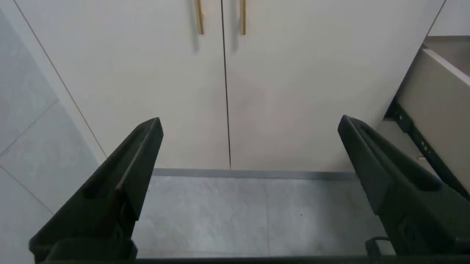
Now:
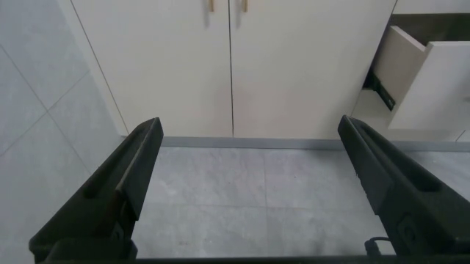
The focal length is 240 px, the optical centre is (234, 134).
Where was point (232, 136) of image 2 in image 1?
[229, 168]
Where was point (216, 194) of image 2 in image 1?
[211, 238]
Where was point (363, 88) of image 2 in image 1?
[385, 118]
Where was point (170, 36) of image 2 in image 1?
[151, 61]
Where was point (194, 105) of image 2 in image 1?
[184, 137]
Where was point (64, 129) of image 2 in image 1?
[21, 177]
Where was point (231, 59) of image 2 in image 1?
[227, 86]
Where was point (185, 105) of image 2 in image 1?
[174, 136]
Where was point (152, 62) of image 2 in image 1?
[132, 90]
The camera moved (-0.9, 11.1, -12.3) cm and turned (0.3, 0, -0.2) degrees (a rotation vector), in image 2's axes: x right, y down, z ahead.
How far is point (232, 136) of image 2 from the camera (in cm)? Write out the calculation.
Same point in image 1: (229, 168)
Lens distortion: small
Corrected for the turn = (229, 168) rotated by (-0.3, 0, 0.2) degrees = (229, 169)
Disparity in y = 169 - 136 = 33 px
Pixels from centre = 169 - 134 = 35 px
Depth = (focal length * move down - pixels from centre * move ahead) / disparity = (240 * 11.1 - 35 * (-12.3)) / 33 = (2664 - (-430.5)) / 33 = 3094.5 / 33 = 93.8 cm
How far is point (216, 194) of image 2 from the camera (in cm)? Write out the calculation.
Same point in image 1: (211, 238)
Lens distortion: small
Corrected for the turn = (211, 238) rotated by (-0.3, 0, 0.2) degrees = (211, 239)
Disparity in y = 239 - 194 = 45 px
Pixels from centre = 239 - 134 = 105 px
Depth = (focal length * move down - pixels from centre * move ahead) / disparity = (240 * 11.1 - 105 * (-12.3)) / 45 = (2664 - (-1291.5)) / 45 = 3955.5 / 45 = 87.9 cm
